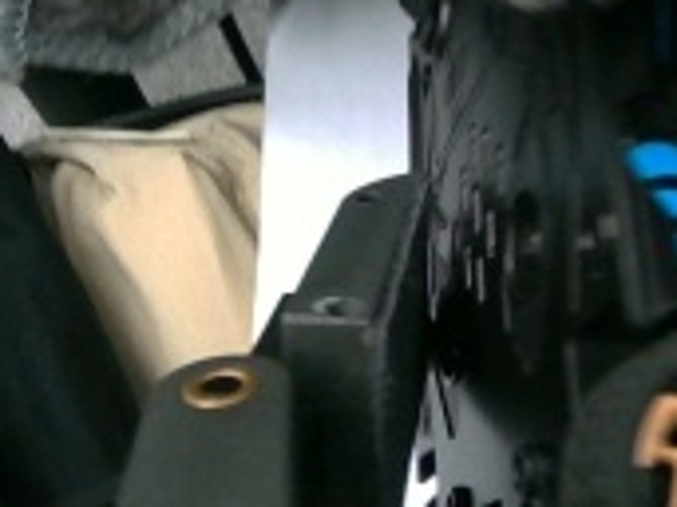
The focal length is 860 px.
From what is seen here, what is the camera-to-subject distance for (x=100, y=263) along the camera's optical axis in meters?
0.278

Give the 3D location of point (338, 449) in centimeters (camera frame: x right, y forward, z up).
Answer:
(0.0, 7.5, -1.6)

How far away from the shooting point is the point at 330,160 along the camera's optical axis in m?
0.150

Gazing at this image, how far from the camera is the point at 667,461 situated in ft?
0.184

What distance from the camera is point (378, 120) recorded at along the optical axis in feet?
0.492

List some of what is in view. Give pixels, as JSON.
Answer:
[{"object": "black toy car", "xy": [655, 358]}]

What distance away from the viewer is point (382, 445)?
0.075 metres

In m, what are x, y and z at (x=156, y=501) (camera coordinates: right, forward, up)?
(-0.011, 0.060, -0.016)

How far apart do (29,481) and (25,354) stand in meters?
0.034

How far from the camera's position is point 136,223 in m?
0.278

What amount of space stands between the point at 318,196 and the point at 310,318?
0.076 meters

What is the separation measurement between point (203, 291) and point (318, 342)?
7.55 inches

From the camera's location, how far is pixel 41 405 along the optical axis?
23.4 centimetres

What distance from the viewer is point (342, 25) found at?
16.2cm
